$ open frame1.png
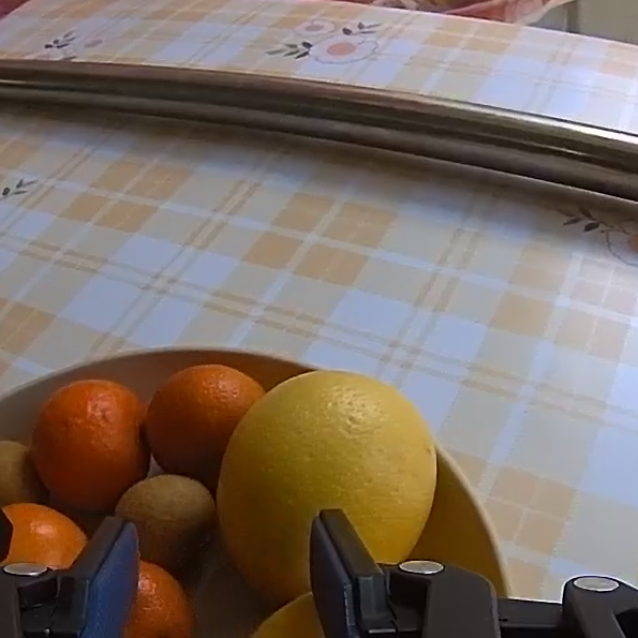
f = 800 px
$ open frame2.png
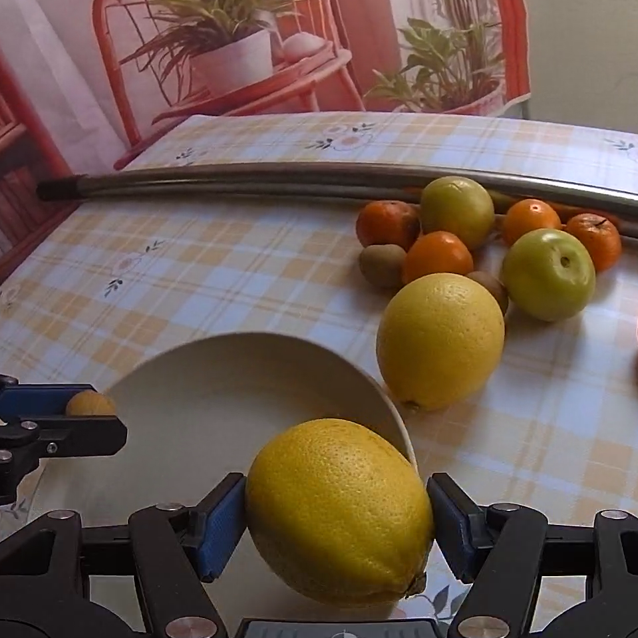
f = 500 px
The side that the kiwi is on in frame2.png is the left.
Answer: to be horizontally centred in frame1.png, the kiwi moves right.
